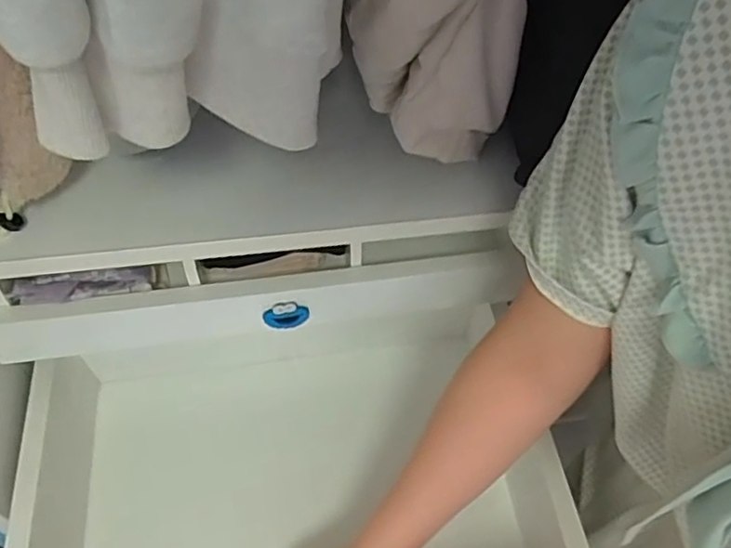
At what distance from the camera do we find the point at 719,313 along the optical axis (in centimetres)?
27.1

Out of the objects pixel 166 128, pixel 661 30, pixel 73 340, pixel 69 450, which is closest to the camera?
pixel 661 30

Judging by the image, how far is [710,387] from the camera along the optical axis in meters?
0.305

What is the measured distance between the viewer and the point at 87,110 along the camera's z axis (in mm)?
259

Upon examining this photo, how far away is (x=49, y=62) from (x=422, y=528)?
1.299 ft

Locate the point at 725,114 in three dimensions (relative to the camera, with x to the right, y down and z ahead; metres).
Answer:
(0.134, -0.059, 0.232)

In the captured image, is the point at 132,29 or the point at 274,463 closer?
the point at 132,29

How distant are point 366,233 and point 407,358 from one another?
31.9 cm

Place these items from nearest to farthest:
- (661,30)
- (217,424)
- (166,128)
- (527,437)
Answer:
(661,30) → (166,128) → (527,437) → (217,424)

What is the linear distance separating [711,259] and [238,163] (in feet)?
1.025

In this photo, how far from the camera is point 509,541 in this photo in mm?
590

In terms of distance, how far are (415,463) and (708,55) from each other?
332 mm

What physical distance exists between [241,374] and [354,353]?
13.7cm

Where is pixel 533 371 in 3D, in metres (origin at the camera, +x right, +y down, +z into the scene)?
(0.111, 0.064, 0.412)

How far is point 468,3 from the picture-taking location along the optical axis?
32.2 centimetres

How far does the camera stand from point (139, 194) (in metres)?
0.440

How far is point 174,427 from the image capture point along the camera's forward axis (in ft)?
2.466

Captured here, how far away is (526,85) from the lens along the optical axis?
1.314ft

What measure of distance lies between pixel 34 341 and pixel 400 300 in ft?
0.994

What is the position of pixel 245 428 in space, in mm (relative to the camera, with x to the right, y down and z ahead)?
(-149, 191, 773)

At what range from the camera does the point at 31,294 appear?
486 mm

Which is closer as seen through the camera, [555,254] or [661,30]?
[661,30]

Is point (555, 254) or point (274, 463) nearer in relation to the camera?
point (555, 254)
